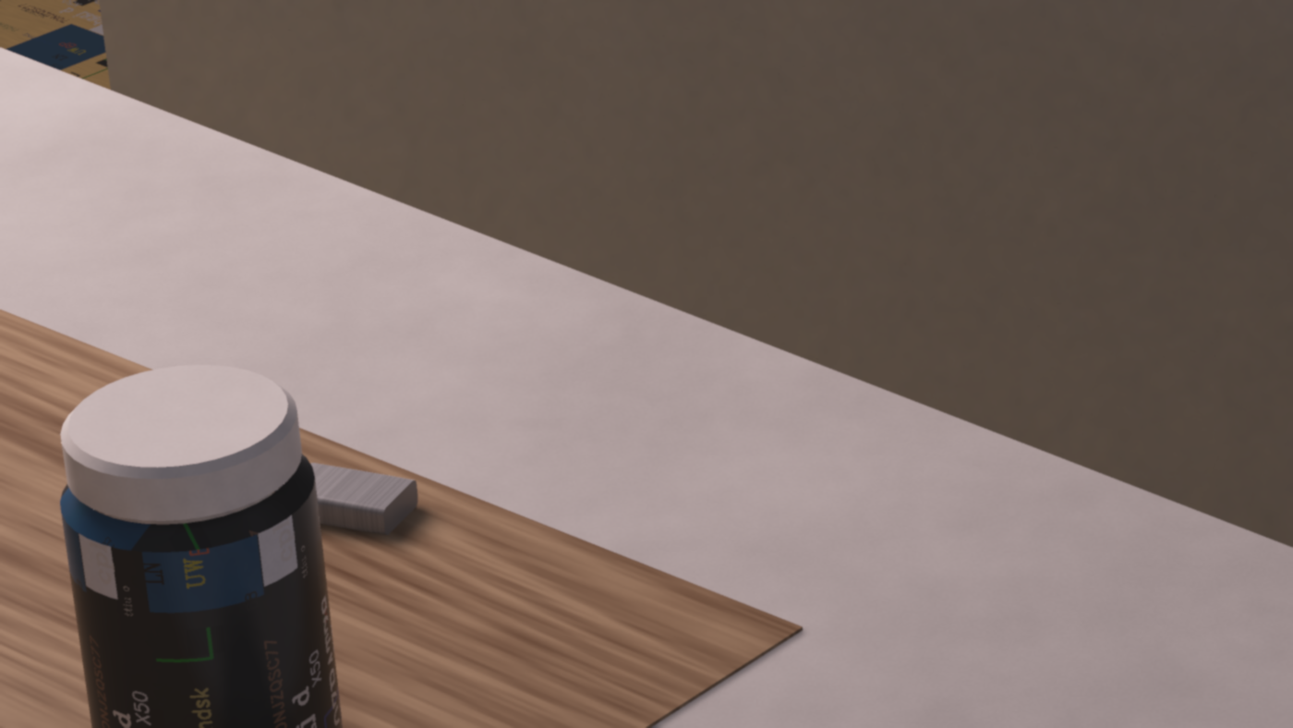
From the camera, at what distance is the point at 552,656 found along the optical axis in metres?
1.039

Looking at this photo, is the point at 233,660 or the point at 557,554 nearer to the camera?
the point at 233,660

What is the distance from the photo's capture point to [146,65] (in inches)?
70.76

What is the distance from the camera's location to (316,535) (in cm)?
96.9

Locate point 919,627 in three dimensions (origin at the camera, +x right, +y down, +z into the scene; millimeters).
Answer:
(70, 67, 1043)

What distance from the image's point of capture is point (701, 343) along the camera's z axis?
119.6 centimetres

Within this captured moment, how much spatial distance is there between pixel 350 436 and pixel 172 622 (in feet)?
0.695

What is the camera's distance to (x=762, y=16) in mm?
1494

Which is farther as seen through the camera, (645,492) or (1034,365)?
(1034,365)

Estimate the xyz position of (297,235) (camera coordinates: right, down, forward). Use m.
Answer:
(-0.109, -0.040, 1.280)

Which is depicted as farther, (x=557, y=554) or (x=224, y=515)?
(x=557, y=554)

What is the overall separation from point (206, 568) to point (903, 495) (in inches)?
9.29

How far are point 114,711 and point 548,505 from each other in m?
0.180

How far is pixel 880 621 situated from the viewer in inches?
41.22

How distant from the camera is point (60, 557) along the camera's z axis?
1.101 meters

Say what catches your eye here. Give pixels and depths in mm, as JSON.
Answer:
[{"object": "plug", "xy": [363, 499], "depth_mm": 1103}]

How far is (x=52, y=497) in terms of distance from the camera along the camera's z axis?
44.58 inches

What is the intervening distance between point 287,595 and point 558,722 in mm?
88
